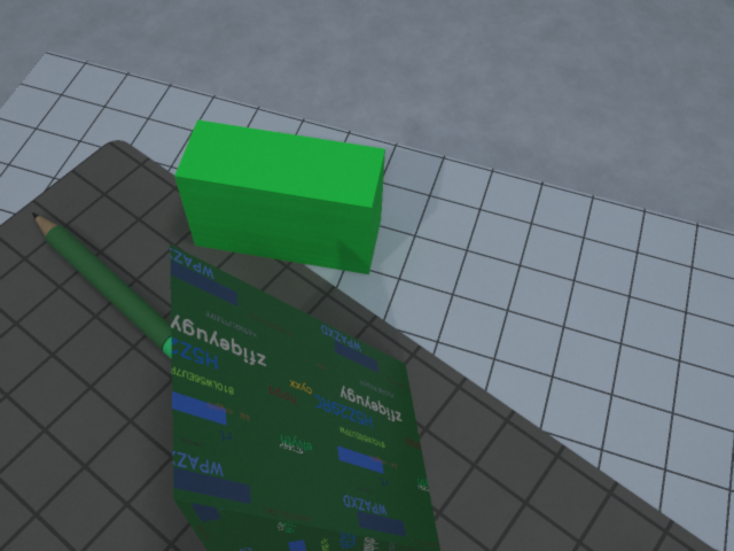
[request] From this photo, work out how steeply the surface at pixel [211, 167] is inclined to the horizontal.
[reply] around 0 deg
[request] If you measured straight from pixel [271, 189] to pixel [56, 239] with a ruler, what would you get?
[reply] around 12.5cm
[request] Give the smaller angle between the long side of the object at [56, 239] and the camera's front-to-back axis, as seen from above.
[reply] around 49 deg
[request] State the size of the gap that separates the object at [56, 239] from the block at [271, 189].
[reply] around 4.2cm
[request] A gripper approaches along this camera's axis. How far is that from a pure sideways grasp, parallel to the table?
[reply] around 58 deg
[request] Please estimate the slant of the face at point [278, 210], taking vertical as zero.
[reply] around 0 deg
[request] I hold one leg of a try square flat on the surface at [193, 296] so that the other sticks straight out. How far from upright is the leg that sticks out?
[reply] around 53 deg
